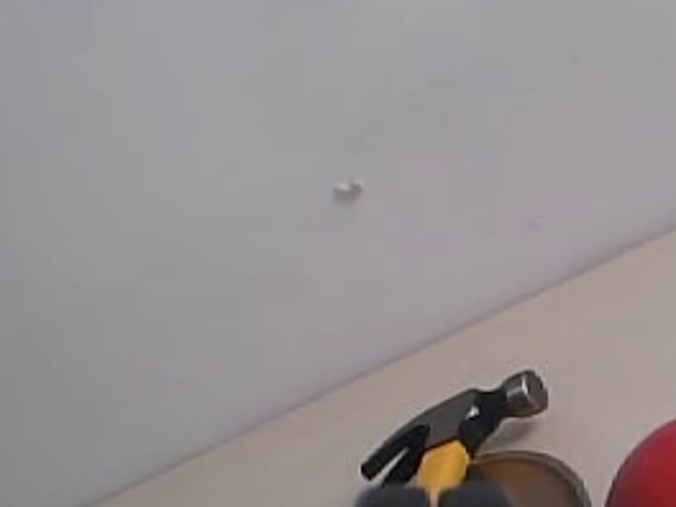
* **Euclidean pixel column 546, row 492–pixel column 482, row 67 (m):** 0.247
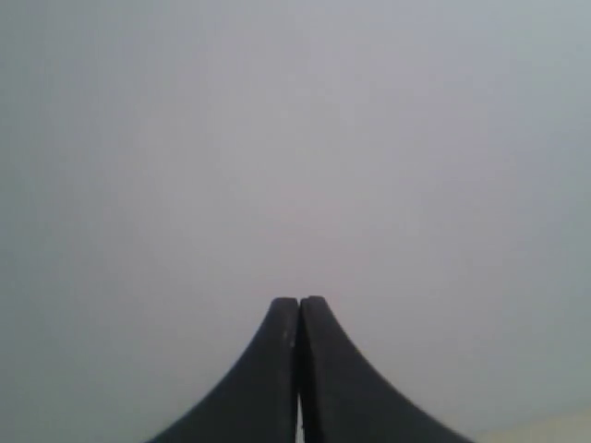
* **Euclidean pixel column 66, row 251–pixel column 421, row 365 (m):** 0.524
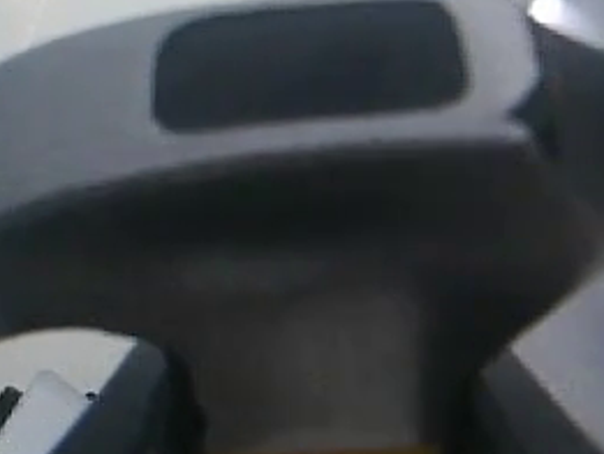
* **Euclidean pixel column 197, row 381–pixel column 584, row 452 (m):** 0.031
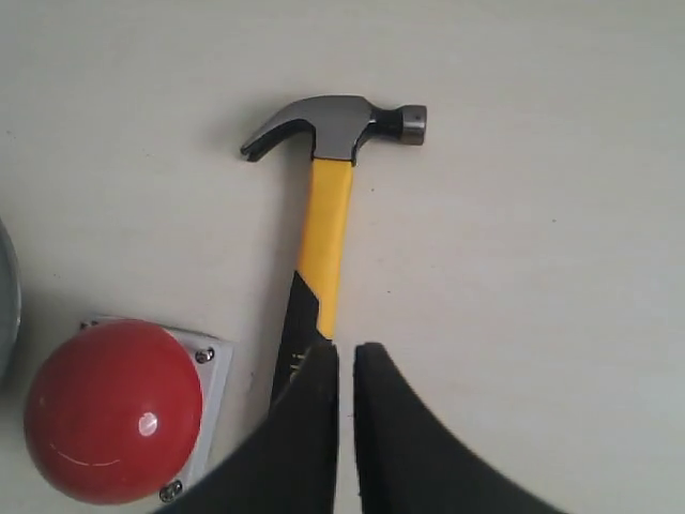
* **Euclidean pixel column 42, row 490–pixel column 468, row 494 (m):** 0.345
